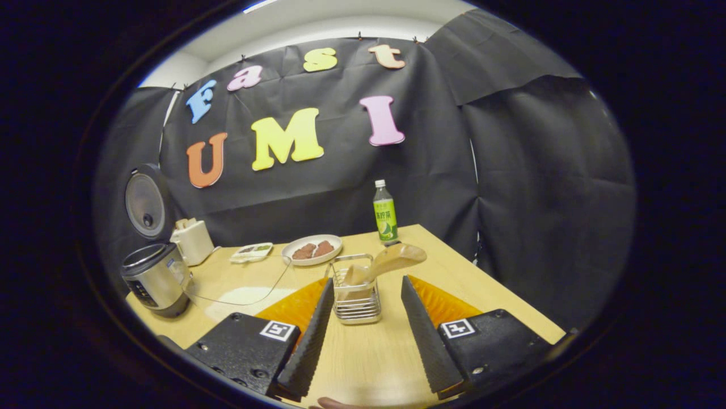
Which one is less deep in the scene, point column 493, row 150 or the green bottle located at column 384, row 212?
green bottle located at column 384, row 212
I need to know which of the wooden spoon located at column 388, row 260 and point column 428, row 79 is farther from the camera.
point column 428, row 79
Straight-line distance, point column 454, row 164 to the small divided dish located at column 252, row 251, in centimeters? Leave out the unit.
96.2
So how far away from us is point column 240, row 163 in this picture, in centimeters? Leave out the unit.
70.3
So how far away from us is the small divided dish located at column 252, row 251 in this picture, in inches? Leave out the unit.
22.6
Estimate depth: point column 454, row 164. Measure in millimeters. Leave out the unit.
775
